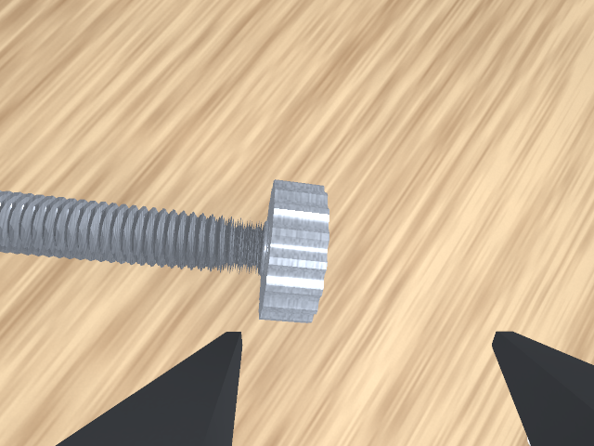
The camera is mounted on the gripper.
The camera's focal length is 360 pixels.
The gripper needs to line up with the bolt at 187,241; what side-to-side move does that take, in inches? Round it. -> 2 inches to the left
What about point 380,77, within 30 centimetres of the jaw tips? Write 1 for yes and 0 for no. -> 1
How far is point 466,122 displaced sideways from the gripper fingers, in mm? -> 59 millimetres to the right
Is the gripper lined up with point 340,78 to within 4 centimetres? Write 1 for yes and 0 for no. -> 0
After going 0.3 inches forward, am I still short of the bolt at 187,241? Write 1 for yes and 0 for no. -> 1
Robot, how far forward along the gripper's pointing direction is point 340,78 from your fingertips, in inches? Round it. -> 4 inches
